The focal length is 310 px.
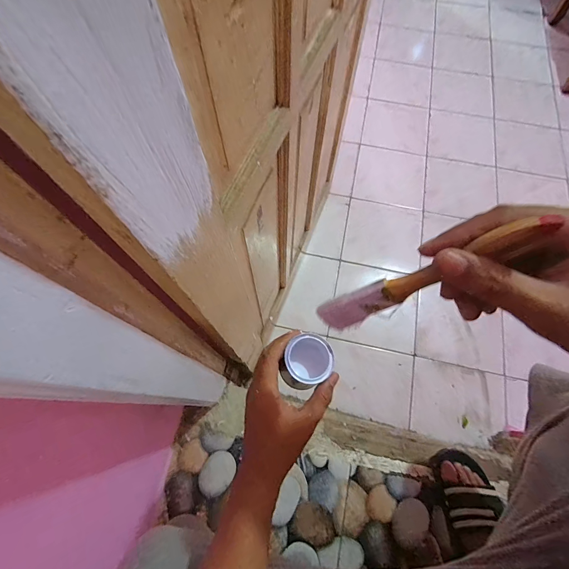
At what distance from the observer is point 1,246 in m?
0.153

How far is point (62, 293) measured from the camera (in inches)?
7.30

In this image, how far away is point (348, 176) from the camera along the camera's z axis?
52.46 inches

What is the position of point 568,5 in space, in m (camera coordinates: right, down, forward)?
(1.458, -1.429, 1.599)

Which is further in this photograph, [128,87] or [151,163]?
[151,163]

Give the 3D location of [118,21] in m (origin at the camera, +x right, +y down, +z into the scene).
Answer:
(-0.070, -0.112, 0.132)

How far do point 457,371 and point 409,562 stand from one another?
600 mm

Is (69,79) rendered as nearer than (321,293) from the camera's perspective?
Yes

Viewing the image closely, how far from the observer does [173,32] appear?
0.182 m

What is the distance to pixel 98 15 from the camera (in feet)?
0.405

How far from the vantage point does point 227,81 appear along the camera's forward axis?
248mm

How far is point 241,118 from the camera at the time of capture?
29.5 centimetres

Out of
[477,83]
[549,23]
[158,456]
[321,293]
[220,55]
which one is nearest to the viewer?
[220,55]

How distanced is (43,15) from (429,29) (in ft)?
8.110

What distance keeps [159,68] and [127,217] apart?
8.0cm

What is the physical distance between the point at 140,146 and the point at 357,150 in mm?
1359

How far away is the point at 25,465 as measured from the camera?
1.294 ft

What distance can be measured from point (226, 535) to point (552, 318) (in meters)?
0.330

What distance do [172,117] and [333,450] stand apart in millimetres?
682

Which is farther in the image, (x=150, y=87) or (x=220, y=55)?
(x=220, y=55)

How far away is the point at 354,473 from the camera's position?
648 mm

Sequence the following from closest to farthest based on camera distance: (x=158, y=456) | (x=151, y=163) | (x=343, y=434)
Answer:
1. (x=151, y=163)
2. (x=158, y=456)
3. (x=343, y=434)

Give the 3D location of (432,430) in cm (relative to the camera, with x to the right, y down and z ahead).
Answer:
(46.8, 46.1, 98.8)
